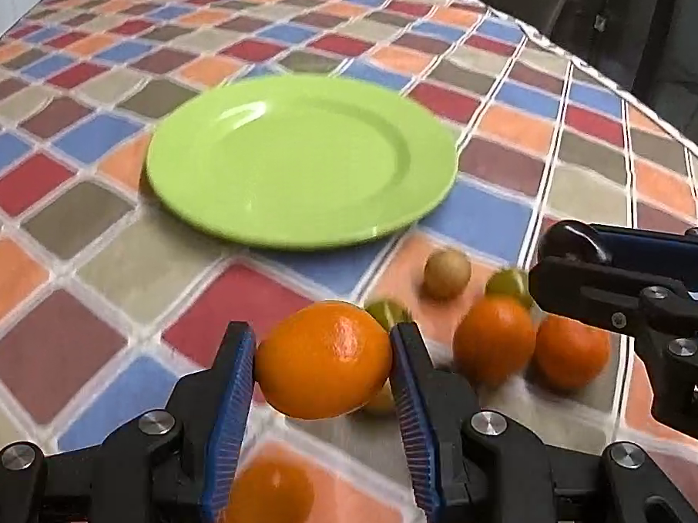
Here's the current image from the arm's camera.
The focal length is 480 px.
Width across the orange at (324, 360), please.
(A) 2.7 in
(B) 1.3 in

(B) 1.3 in

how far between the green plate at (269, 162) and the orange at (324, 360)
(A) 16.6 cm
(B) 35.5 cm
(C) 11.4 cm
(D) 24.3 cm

(D) 24.3 cm

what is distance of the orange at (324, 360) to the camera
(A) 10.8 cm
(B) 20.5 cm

(A) 10.8 cm

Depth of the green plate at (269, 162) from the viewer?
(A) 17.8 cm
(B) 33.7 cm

(B) 33.7 cm

